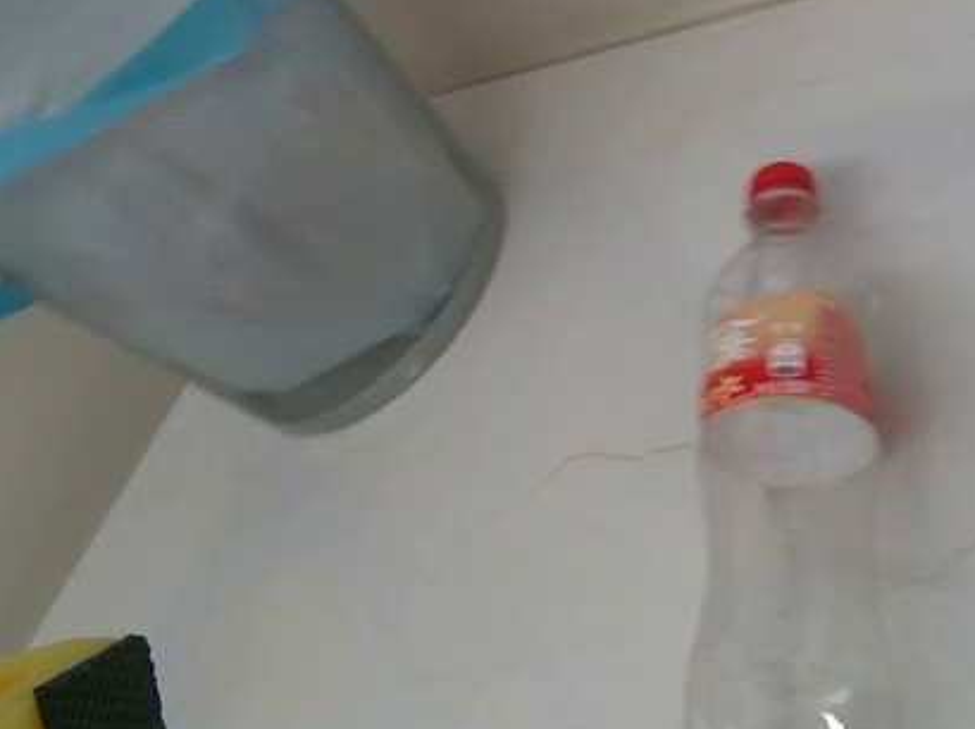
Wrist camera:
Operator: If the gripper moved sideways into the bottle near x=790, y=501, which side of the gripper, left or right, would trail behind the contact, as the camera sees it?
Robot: left
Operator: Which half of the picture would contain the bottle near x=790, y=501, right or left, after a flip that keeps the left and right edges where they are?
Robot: right
